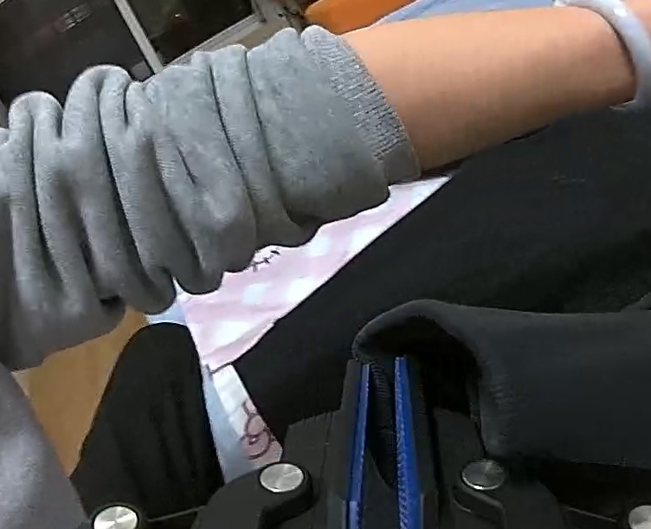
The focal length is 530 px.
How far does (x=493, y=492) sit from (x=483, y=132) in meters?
0.18

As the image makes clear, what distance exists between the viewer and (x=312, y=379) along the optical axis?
1.467ft

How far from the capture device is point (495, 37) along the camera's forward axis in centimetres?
20.2

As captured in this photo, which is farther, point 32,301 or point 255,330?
point 255,330

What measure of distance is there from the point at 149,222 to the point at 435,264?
12.67 inches

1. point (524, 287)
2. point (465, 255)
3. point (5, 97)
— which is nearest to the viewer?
point (524, 287)

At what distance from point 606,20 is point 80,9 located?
290.8 cm

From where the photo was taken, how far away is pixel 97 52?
2.53 meters

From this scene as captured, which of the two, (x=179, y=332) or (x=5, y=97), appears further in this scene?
(x=5, y=97)

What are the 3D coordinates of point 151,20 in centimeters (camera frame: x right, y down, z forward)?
(-100.6, -133.6, 261.2)

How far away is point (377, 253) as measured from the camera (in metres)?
0.55

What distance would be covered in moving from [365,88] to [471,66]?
4.6 cm

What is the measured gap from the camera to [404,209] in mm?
618

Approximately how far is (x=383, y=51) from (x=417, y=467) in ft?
0.59

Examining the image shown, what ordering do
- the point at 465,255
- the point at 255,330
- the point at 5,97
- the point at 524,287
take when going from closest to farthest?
the point at 524,287
the point at 465,255
the point at 255,330
the point at 5,97

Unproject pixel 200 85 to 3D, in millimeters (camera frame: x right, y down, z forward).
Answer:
(-56, -78, 218)

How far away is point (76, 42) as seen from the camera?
244.6 cm

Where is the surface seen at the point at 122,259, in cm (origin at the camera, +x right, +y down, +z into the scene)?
(-9.1, -0.2, 22.4)

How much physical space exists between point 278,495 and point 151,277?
177 millimetres

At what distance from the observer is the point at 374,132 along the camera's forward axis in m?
0.21

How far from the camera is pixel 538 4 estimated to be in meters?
0.99

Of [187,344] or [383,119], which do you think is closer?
[383,119]

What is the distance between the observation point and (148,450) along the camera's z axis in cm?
48.1
